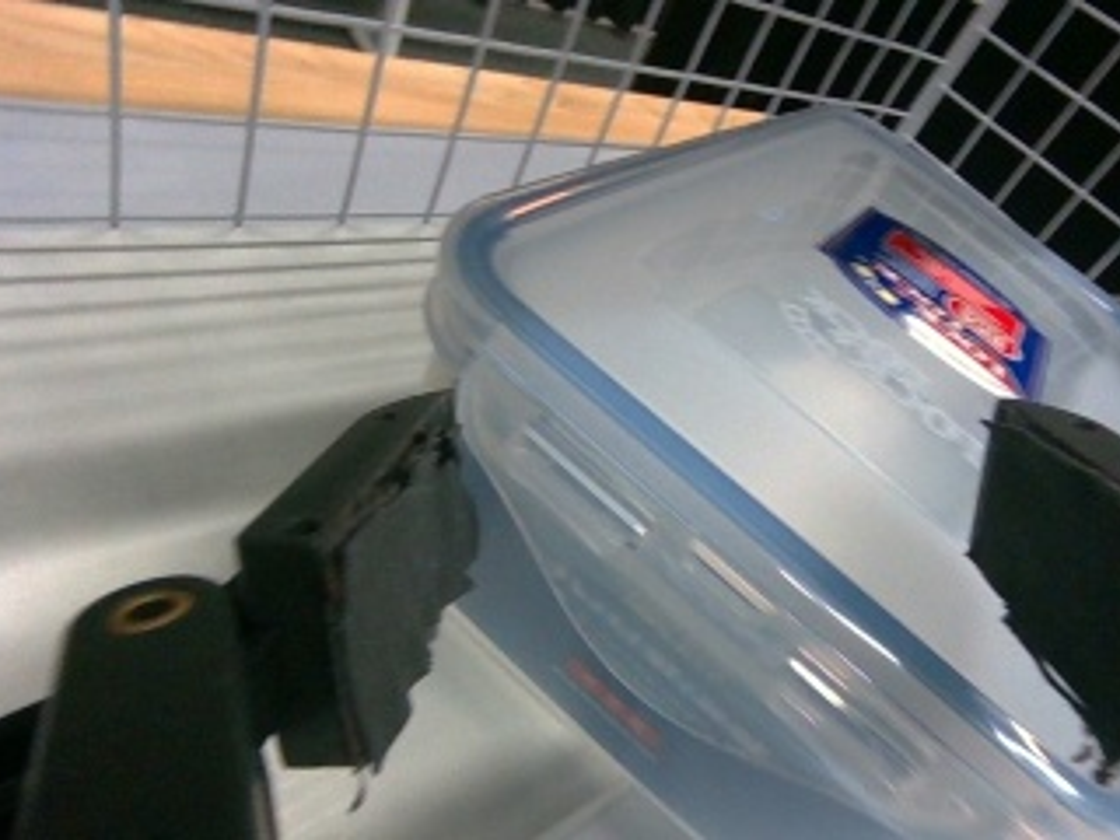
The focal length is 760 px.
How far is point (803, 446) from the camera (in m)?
0.113
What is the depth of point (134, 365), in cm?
14.8
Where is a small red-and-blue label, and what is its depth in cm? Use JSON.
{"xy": [901, 271], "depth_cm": 16.3}
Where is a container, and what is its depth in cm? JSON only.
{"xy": [747, 313], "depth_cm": 12.8}
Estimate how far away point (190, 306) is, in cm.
16.4
